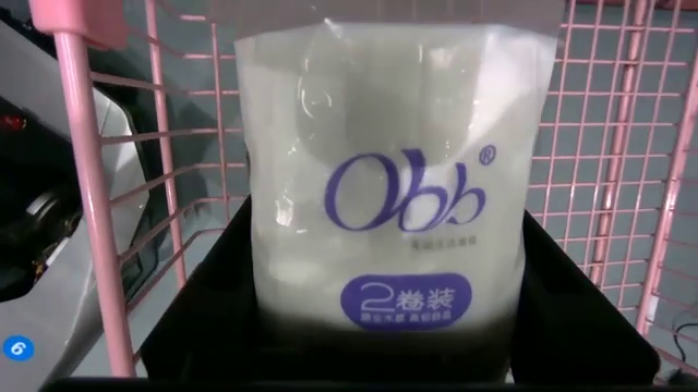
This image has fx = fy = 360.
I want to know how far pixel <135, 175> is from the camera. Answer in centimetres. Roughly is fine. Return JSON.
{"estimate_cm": 60}
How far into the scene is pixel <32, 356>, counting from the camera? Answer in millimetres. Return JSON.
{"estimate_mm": 638}
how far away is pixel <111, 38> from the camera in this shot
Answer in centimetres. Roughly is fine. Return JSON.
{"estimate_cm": 13}
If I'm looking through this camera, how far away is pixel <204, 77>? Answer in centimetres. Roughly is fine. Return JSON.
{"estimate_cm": 75}
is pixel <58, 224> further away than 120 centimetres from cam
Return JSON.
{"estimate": false}
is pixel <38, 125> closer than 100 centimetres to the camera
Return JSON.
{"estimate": true}
